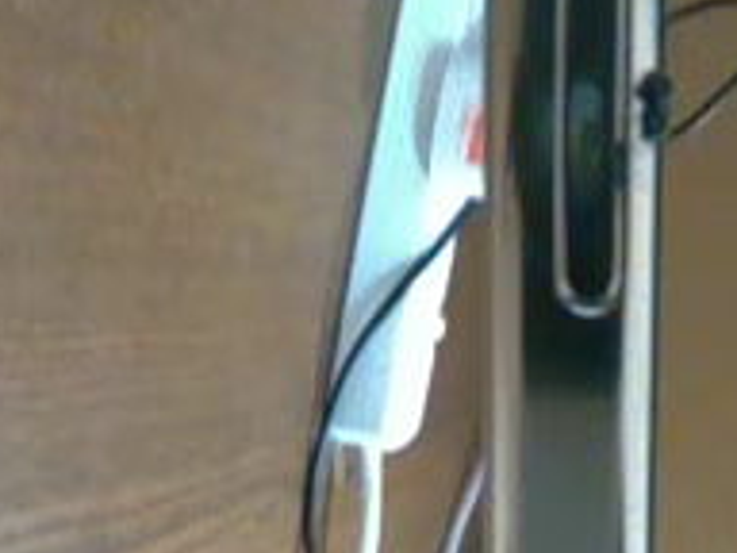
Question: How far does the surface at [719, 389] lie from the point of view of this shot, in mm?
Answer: Approx. 819 mm

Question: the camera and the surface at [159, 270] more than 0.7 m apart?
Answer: No

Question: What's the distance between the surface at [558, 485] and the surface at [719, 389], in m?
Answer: Approx. 0.789 m

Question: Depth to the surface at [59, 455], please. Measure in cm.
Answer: Approx. 30.5 cm

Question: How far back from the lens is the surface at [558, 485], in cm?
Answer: Approx. 6.6 cm

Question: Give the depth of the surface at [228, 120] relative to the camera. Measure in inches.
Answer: Approx. 14.1 in

